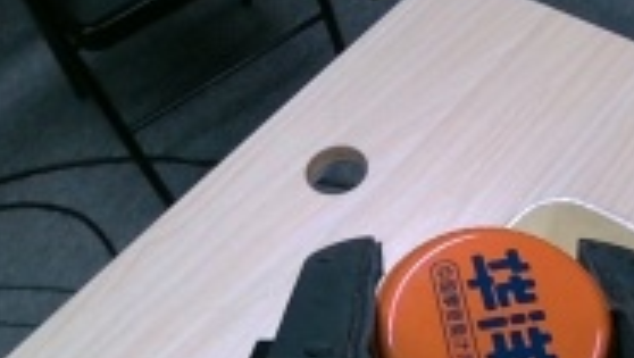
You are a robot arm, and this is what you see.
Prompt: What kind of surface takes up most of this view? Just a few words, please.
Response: A pale wood-grain tabletop

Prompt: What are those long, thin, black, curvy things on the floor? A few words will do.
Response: Black cables

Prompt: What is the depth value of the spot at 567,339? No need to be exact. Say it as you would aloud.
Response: eight centimetres

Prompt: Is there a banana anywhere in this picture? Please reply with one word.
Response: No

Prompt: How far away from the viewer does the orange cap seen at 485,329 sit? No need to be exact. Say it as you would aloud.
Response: eight centimetres

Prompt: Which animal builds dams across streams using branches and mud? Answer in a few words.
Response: The beaver

